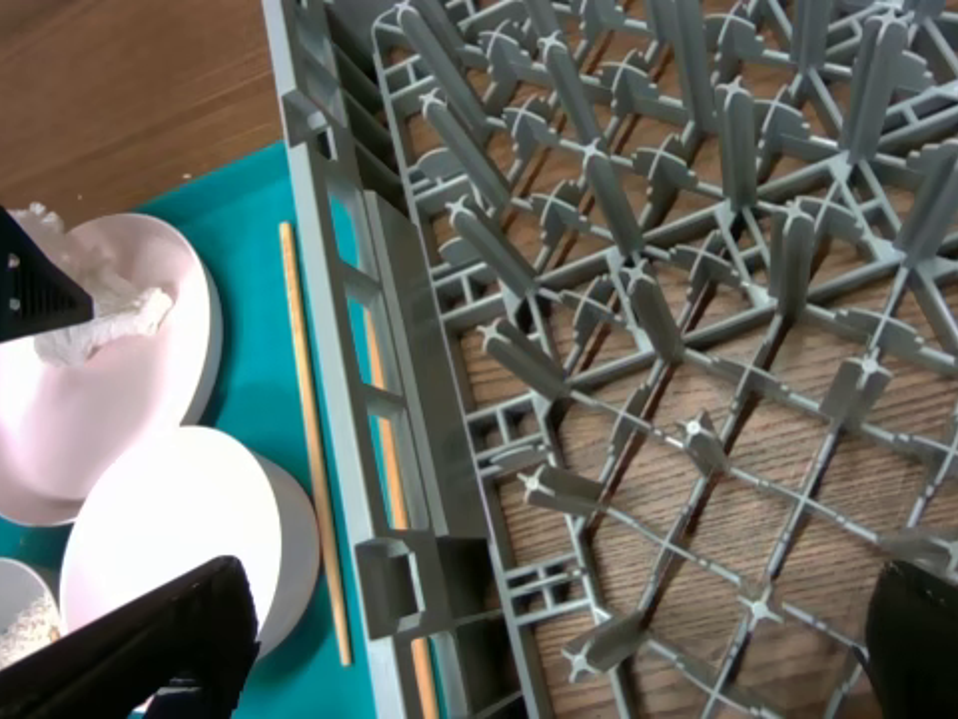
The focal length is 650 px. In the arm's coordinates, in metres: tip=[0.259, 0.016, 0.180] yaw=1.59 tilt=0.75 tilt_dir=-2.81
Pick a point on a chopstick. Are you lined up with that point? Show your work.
Chopstick: pixel (326, 518)
Going straight down, the gripper lands at: (680, 561)
Gap right in the picture ≈ -0.172 m
Gap up in the picture ≈ 0.017 m
Picture right, in the arm's axes = (cos(yaw), sin(yaw)) = (cos(1.59), sin(1.59)) = (-0.019, 1.000)
Picture up, in the arm's axes = (-sin(yaw), cos(yaw)) = (-1.000, -0.019)
Move = gap right × picture right + gap up × picture up = -0.172 × (-0.019, 1.000) + 0.017 × (-1.000, -0.019) = (-0.014, -0.172) m
Goal = tip + move = (0.259, 0.016) + (-0.014, -0.172) = (0.245, -0.156) m
Length of the move = √((-0.014)² + (-0.172)²) = 0.173 m
Lined up (within 0.02 m)? 0.173 ≥ 0.02, so no
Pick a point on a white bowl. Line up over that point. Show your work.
White bowl: pixel (192, 502)
Going straight down, the gripper lands at: (680, 561)
Gap right in the picture ≈ -0.244 m
Gap up in the picture ≈ 0.025 m
Picture right, in the arm's axes = (cos(yaw), sin(yaw)) = (cos(1.59), sin(1.59)) = (-0.019, 1.000)
Picture up, in the arm's axes = (-sin(yaw), cos(yaw)) = (-1.000, -0.019)
Move = gap right × picture right + gap up × picture up = -0.244 × (-0.019, 1.000) + 0.025 × (-1.000, -0.019) = (-0.020, -0.244) m
Goal = tip + move = (0.259, 0.016) + (-0.020, -0.244) = (0.239, -0.228) m
Length of the move = √((-0.020)² + (-0.244)²) = 0.245 m
Lined up before the move (within 0.02 m)? 0.245 ≥ 0.02, so no
